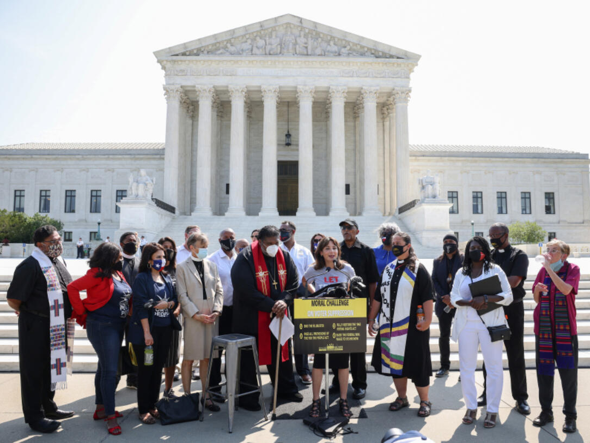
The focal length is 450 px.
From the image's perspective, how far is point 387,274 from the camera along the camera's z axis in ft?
20.7

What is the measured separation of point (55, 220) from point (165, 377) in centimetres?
4184

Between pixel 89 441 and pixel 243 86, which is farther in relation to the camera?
pixel 243 86

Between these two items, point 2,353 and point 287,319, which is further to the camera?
point 2,353

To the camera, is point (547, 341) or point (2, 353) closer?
point (547, 341)

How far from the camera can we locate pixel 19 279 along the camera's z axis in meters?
5.55

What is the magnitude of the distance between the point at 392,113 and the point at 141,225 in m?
22.0

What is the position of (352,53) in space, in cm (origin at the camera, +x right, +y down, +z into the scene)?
(438, -1285, 3409)

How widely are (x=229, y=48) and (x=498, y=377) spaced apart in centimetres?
3283

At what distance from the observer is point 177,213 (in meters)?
33.1

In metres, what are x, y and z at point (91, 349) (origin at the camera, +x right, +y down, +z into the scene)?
(-3.95, 2.48, 8.69)

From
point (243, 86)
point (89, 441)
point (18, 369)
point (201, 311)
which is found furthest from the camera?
point (243, 86)

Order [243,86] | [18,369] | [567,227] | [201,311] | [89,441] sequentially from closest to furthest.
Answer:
1. [89,441]
2. [201,311]
3. [18,369]
4. [243,86]
5. [567,227]

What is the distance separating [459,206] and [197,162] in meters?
28.2

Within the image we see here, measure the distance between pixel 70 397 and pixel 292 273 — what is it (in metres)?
3.87

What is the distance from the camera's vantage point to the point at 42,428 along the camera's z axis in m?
5.47

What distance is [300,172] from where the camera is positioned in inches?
1316

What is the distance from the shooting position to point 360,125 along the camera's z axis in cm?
3718

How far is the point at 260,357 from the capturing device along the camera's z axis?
253 inches

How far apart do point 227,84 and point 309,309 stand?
30.2 metres

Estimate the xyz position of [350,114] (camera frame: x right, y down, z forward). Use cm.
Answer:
(488, -940, 3912)

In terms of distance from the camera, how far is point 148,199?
1102 inches

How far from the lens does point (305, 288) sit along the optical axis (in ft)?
21.2
